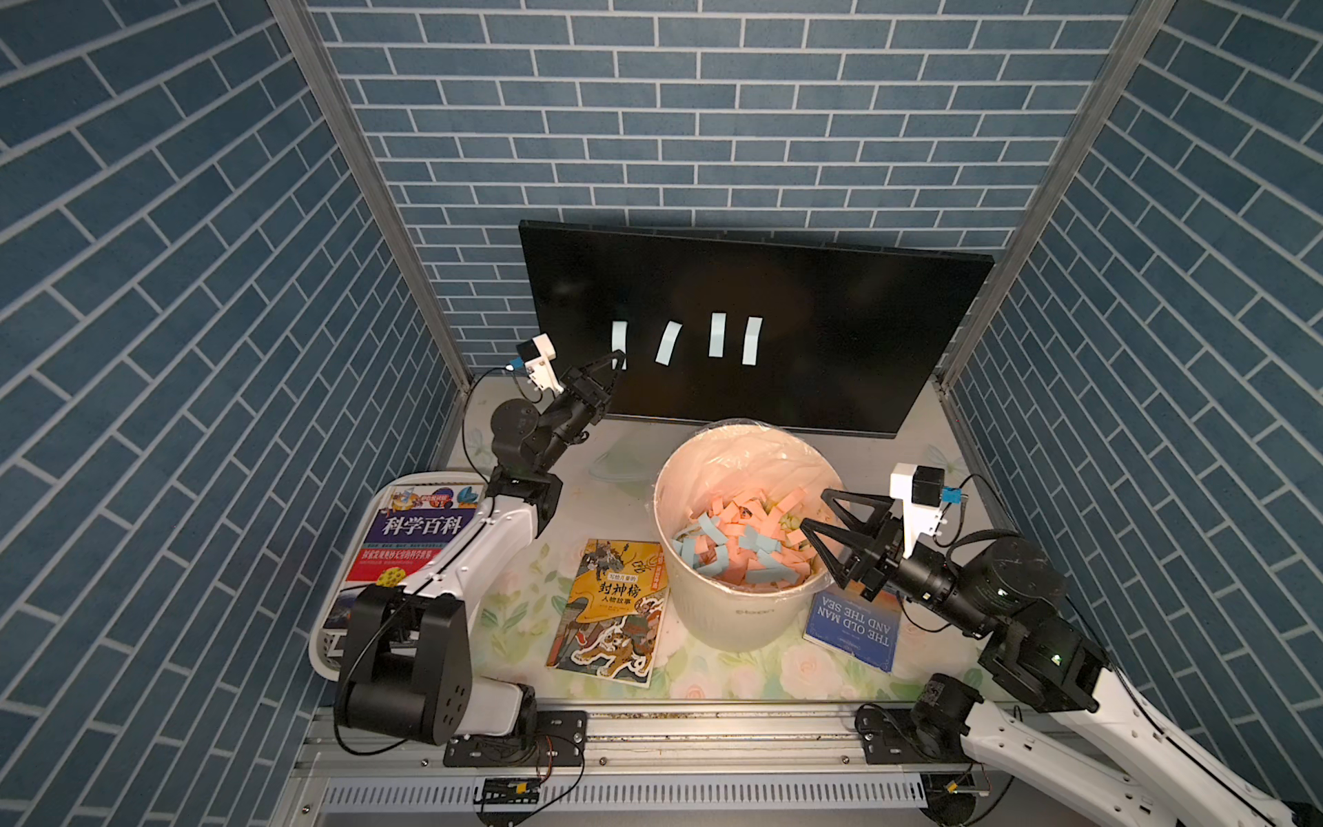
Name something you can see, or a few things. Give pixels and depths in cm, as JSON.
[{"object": "yellow comic book", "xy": [610, 626], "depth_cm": 83.7}]
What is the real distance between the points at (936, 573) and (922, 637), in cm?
41.6
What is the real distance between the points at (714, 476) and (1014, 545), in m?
0.44
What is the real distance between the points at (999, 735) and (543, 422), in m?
0.67
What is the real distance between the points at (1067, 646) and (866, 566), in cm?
19.3
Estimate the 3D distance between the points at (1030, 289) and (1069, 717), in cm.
81.3
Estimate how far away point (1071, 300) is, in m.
0.88
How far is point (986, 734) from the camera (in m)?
0.62
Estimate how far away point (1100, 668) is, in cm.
47.2
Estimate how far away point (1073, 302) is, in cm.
87.0
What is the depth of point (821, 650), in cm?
83.5
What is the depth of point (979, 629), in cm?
49.9
